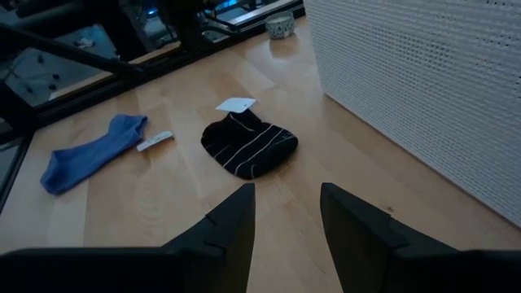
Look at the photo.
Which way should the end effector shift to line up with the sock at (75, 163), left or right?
left
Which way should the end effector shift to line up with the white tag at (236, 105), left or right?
left
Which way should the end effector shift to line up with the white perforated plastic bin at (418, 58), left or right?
right
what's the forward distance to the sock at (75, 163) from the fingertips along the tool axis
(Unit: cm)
25.4 cm
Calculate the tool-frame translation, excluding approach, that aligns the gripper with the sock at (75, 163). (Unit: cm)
left 28.5 cm; down 10.0 cm
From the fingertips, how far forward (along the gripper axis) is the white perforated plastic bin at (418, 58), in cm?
10.9 cm
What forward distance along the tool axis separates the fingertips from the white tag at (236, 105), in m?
0.304 m
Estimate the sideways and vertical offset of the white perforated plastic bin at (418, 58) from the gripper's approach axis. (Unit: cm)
right 10.5 cm; up 5.0 cm
